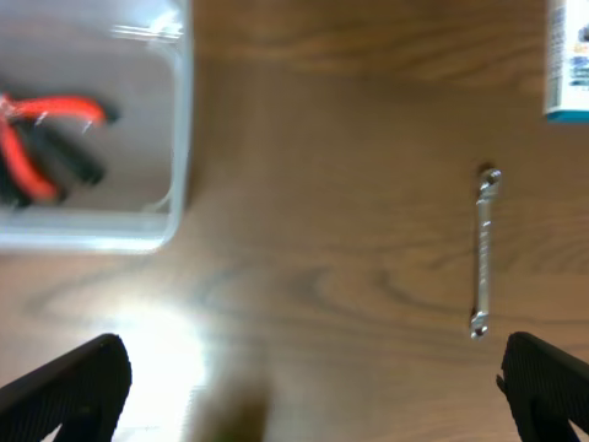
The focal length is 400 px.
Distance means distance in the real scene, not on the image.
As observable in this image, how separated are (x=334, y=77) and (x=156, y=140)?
0.17 metres

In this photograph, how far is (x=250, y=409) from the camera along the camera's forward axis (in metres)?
0.38

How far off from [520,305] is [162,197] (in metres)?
0.36

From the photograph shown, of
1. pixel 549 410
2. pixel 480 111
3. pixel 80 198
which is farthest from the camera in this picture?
pixel 480 111

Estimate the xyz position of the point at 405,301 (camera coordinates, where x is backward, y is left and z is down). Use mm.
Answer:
(-382, -108, 78)

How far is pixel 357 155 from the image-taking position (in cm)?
36.8

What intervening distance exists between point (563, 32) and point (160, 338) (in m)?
0.47

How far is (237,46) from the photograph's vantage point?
1.154 ft

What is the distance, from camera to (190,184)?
1.168ft

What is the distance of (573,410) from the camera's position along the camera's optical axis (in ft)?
0.23

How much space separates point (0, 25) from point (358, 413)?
18.36 inches

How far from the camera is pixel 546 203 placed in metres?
0.39

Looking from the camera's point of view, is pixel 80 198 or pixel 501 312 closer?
pixel 80 198

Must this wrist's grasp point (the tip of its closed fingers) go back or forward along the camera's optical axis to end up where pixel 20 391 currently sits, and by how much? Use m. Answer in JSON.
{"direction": "back", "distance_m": 0.028}

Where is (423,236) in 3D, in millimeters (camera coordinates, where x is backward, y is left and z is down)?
(-379, -125, 15)

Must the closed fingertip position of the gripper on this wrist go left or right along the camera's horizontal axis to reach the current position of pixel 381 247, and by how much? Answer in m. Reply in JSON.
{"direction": "right", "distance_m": 0.079}

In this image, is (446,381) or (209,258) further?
(446,381)

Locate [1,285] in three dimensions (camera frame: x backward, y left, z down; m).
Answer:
(-0.347, 0.250, 0.055)

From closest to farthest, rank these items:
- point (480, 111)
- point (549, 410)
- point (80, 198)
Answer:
point (549, 410) < point (80, 198) < point (480, 111)

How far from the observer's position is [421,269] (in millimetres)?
382

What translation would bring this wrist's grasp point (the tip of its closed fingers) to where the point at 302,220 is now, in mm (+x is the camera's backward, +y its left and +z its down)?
(-273, -5, -35)

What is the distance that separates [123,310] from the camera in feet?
1.18

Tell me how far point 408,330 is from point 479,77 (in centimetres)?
25.4

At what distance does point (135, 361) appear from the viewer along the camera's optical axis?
36.3 centimetres

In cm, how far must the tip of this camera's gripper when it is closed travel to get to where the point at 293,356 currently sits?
29.7

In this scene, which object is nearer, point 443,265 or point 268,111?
point 268,111

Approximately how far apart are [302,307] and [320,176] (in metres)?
0.12
